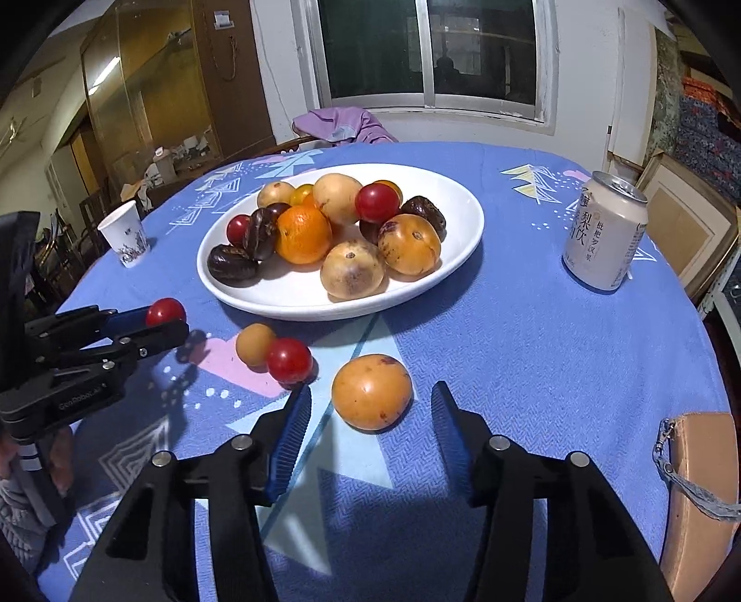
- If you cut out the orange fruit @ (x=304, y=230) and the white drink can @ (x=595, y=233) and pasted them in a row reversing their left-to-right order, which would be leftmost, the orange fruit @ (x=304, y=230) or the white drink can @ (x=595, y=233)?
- the white drink can
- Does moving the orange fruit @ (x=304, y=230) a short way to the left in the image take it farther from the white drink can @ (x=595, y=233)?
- yes
